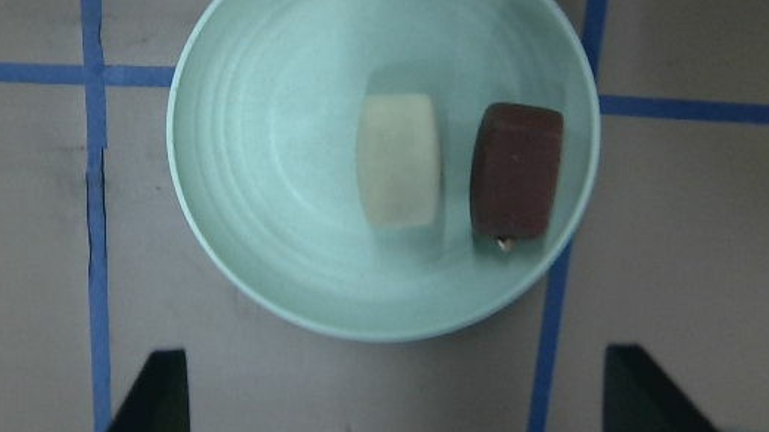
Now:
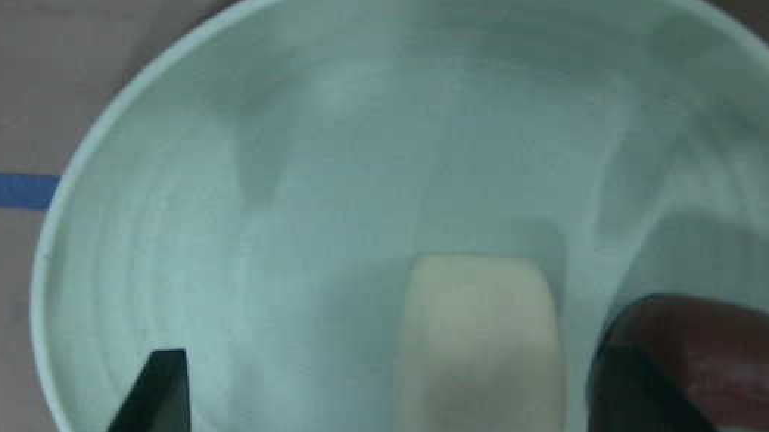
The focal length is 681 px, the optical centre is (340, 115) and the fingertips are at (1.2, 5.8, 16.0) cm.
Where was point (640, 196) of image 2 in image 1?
[480, 57]
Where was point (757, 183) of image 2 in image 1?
[539, 47]
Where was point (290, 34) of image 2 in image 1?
out of view
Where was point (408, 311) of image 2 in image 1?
[361, 125]
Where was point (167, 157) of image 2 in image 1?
[231, 48]
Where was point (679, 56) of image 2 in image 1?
out of view
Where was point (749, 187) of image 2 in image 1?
[536, 50]
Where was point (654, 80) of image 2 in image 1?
out of view
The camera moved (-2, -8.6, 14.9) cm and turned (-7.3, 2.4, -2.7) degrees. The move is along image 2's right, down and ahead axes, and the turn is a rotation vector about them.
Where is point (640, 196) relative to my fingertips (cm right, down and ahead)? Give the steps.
Same point in image 1: (480, 57)
Lens distortion: small
Without the rotation = (480, 57) rotated by (7.3, -2.4, 2.7) degrees = (457, -25)
Disparity in y = -25 - 196 = -221 px
Pixels from centre = -25 - 115 = -140 px
Depth = (focal length * move down - pixels from centre * move ahead) / disparity = (681 * (-8.6) - (-140) * 14.9) / (-221) = (-5856.6 - (-2086)) / (-221) = -3770.6 / (-221) = 17.1 cm
Right of the camera = (x - centre x) * depth / focal length = (640 - 340) * 17.1 / 681 = 7.5 cm
Down from the camera = (y - centre y) * depth / focal length = (196 - 115) * 17.1 / 681 = 2.0 cm
Offset = (right, down, depth) - fingertips = (7.5, 2.0, 17.1) - (1.2, 5.8, 16.0) = (6.3, -3.8, 1.1) cm
Between the fingers? no
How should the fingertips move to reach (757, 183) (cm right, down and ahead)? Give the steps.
Same point in image 1: (539, 47)
Lens distortion: small
Without the rotation = (539, 47) rotated by (7.3, -2.4, 2.7) degrees = (517, -32)
Disparity in x = 517 - 757 = -240 px
Pixels from centre = 517 - 340 = 177 px
Depth = (focal length * move right - pixels from centre * move ahead) / disparity = (681 * (-2) - 177 * 14.9) / (-240) = (-1362 - 2637.3) / (-240) = -3999.3 / (-240) = 16.7 cm
Right of the camera = (x - centre x) * depth / focal length = (757 - 340) * 16.7 / 681 = 10.2 cm
Down from the camera = (y - centre y) * depth / focal length = (183 - 115) * 16.7 / 681 = 1.7 cm
Offset = (right, down, depth) - fingertips = (10.2, 1.7, 16.7) - (1.2, 5.8, 16.0) = (9.0, -4.1, 0.7) cm
Between the fingers? no
